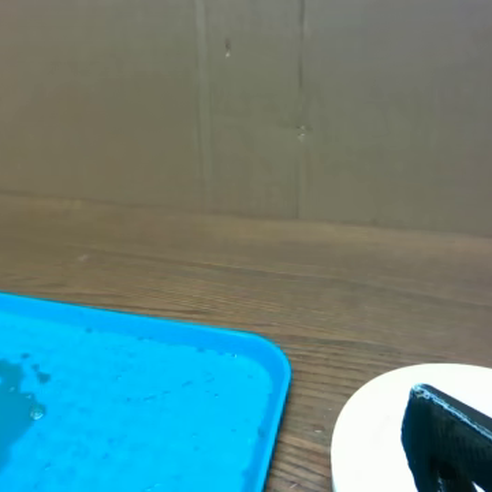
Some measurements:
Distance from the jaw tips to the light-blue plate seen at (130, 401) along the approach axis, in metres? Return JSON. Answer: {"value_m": 0.190}
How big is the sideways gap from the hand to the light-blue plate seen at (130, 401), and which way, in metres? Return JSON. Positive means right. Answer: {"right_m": -0.046}
